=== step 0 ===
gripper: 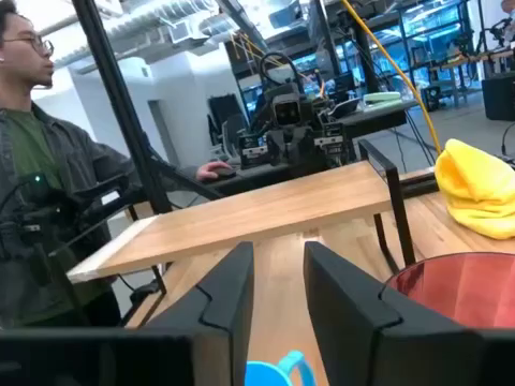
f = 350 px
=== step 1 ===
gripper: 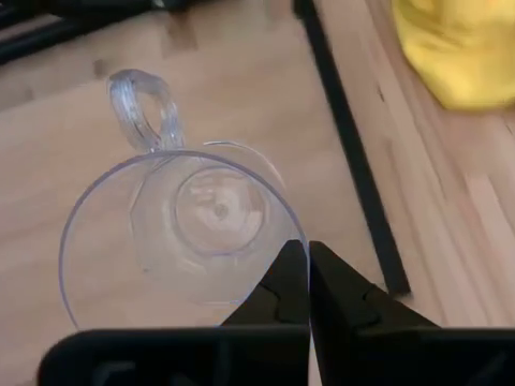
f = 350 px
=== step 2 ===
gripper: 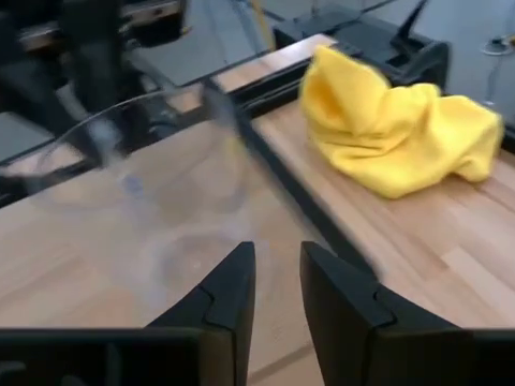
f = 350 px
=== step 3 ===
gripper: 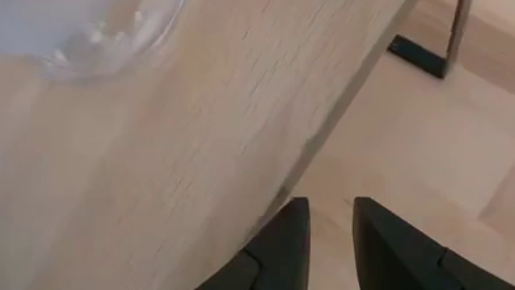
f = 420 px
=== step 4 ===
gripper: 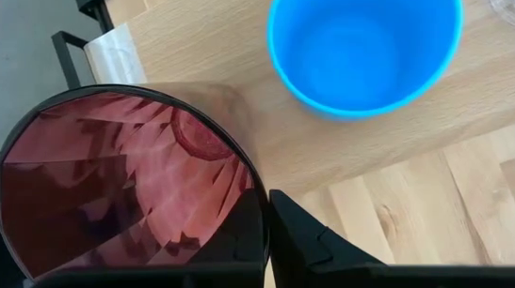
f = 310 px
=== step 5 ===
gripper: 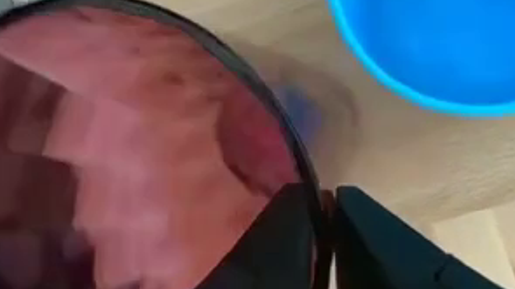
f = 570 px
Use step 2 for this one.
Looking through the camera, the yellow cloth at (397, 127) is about 0.42 m away.
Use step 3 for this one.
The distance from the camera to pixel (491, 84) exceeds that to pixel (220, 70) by 0.11 m.
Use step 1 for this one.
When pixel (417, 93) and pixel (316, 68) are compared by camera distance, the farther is pixel (417, 93).
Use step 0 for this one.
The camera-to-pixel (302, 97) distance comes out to 0.60 m.
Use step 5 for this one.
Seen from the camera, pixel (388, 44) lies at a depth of 0.22 m.
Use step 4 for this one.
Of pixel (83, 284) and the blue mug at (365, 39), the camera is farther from the blue mug at (365, 39).
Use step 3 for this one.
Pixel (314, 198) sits 0.24 m from the camera.
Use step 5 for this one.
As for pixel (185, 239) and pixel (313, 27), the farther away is pixel (313, 27).
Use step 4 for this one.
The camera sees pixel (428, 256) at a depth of 0.36 m.
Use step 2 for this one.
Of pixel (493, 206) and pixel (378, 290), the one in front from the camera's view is pixel (378, 290).
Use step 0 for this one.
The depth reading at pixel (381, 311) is 0.06 m.
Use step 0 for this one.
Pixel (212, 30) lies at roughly 3.69 m from the camera.
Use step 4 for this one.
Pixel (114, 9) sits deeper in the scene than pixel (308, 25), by 0.22 m.
